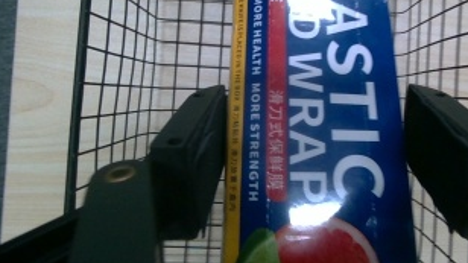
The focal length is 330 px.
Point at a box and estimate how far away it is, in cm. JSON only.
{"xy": [318, 207], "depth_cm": 7.1}
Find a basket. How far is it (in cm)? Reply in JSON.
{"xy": [152, 53], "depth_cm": 19.0}
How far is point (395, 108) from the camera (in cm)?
8.1
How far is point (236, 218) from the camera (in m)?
0.072
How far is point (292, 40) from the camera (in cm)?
8.4
